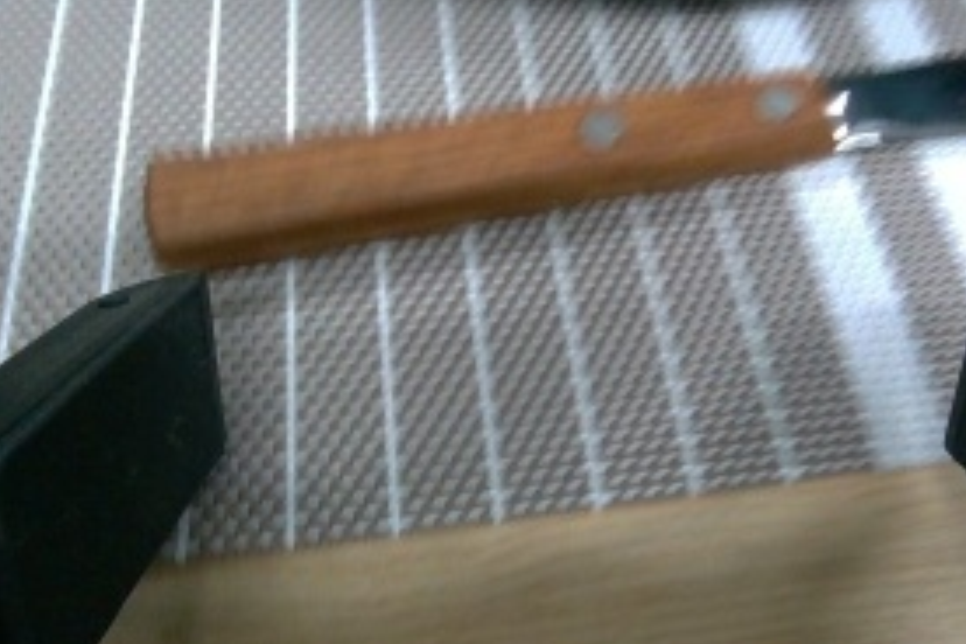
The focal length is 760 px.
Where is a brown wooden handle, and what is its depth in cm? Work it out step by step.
Pixel: (309, 197)
Edges: (147, 219), (830, 123)
Size in pixels = √((830 − 147)² + (219 − 123)²) = 690 px
Real size ≈ 9.5 cm
Distance = focal length × real size / size in pixels = 760 × 9.5 / 690 = 10.5 cm
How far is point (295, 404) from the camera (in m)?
0.100
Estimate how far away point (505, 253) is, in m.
0.110
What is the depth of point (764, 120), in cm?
10.9
